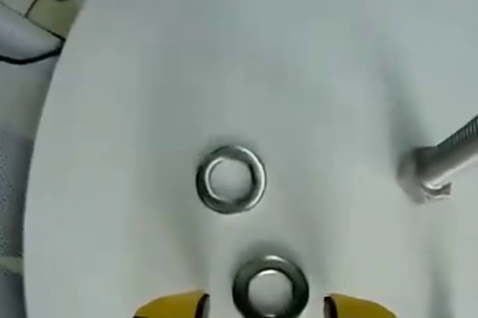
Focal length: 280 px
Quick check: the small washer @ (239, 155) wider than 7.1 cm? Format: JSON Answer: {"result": false}
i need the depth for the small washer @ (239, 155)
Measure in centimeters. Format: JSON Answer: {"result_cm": 14.4}
